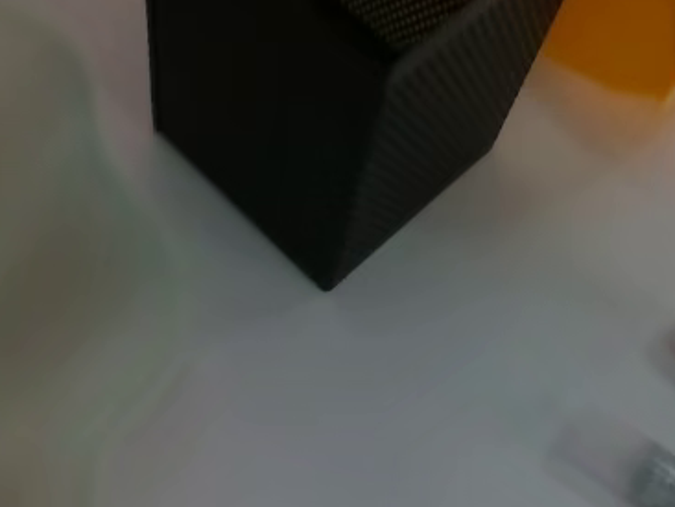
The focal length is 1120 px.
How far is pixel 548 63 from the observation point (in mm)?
345

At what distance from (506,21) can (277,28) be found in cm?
5.1

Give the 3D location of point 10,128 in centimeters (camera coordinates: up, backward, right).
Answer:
(3.4, -30.6, -8.8)

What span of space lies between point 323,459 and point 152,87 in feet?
0.346

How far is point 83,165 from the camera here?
30.6cm

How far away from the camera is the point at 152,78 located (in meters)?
0.289

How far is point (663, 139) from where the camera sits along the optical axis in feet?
1.111

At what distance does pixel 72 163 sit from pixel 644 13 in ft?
0.511

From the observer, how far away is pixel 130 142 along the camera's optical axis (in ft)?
1.023

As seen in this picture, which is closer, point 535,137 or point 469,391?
point 469,391

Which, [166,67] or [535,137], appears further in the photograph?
[535,137]

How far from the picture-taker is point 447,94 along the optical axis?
248mm

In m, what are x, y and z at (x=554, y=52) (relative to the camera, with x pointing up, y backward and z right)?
(0.060, -0.334, 0.065)

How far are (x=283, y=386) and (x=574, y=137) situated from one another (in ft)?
0.389

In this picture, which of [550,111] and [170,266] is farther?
[550,111]

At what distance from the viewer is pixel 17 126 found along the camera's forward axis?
307mm

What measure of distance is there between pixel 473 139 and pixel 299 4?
0.098 metres

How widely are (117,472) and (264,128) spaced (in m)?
0.090

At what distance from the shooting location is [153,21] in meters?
0.265

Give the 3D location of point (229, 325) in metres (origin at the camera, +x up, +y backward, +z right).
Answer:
(-0.019, -0.294, -0.028)

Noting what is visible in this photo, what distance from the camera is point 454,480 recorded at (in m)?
0.284
